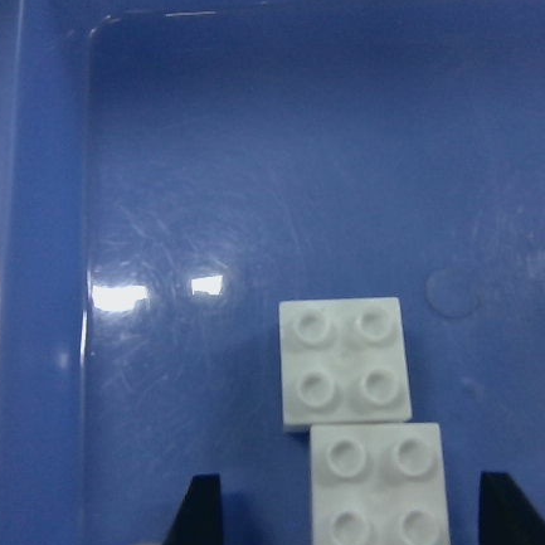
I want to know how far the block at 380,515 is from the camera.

It's 13.7 cm away.

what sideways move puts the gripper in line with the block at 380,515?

From here, 0.6 cm right.

